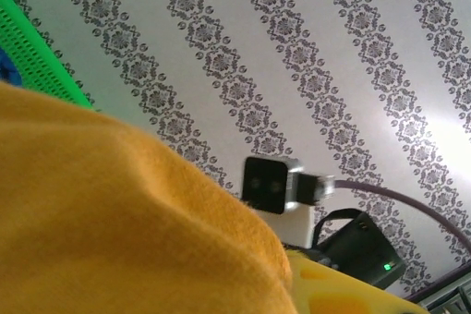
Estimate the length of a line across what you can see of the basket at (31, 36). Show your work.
Actual size ≈ 5.9 cm
Edges: (10, 57), (40, 35)
Size in pixels = √((40 - 10)² + (57 - 35)²) = 37 px
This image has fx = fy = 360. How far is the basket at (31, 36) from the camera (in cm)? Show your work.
Distance from the camera = focal length · actual size / size in pixels = 360 · 5.9 / 37 = 57.4 cm
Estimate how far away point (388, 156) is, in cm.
74.2
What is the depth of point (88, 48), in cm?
62.9
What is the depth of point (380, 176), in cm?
74.9
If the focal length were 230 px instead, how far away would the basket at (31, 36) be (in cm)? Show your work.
Distance from the camera = focal length · actual size / size in pixels = 230 · 5.9 / 37 = 36.7 cm
